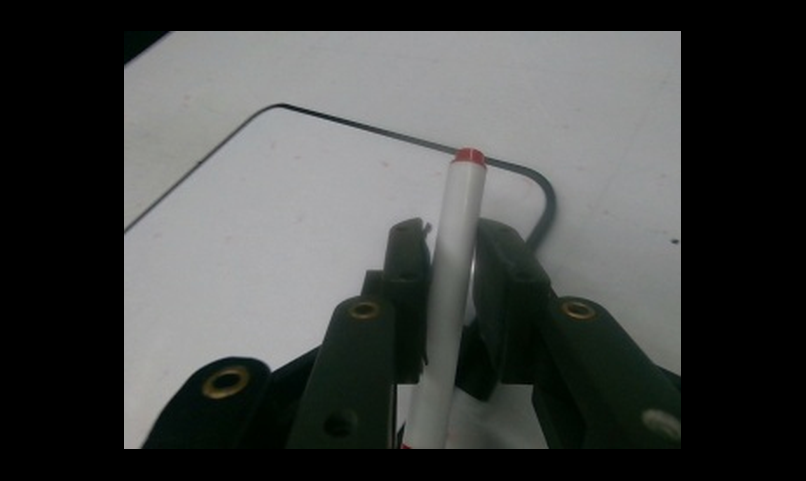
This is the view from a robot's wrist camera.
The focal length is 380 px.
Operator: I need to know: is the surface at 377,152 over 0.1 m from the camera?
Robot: Yes.
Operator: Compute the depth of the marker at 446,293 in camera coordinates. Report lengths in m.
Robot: 0.088 m.
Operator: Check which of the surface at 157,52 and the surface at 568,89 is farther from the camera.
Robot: The surface at 157,52.
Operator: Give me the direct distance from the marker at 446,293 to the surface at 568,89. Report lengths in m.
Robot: 0.134 m.
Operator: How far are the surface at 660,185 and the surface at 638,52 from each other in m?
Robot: 0.081 m.
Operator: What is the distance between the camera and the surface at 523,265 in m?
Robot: 0.075 m.
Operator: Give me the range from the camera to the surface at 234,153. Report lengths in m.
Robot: 0.230 m.
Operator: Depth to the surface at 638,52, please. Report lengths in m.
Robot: 0.169 m.
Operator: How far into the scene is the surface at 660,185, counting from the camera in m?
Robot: 0.127 m.
